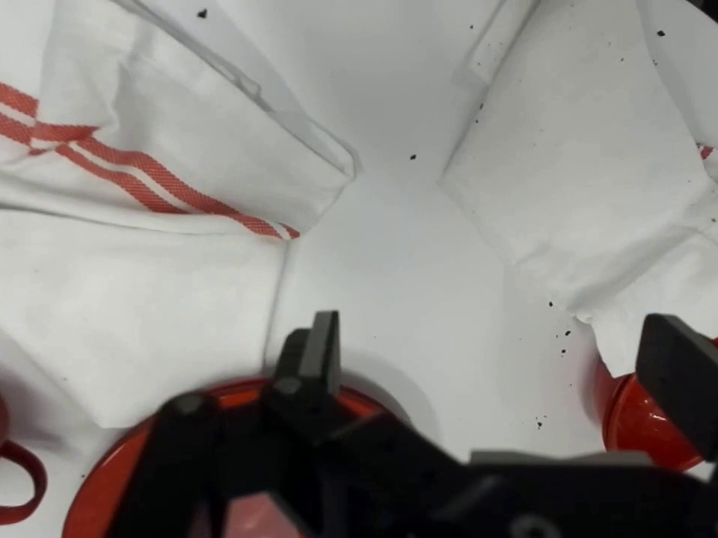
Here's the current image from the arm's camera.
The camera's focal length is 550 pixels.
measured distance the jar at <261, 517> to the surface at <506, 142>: 33.2 cm
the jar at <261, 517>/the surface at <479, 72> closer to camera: the surface at <479, 72>
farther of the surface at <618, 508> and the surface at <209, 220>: the surface at <209, 220>
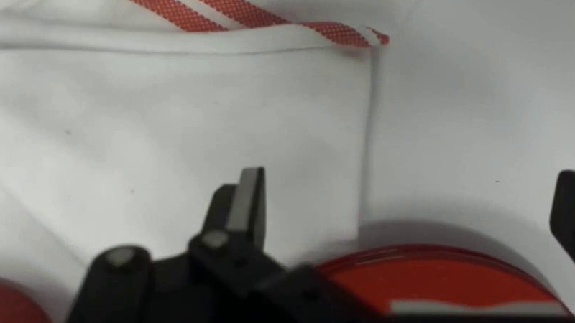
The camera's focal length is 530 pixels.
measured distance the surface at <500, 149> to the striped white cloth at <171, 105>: 17.3 cm
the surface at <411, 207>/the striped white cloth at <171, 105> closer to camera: the striped white cloth at <171, 105>
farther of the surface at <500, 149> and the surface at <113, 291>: the surface at <500, 149>
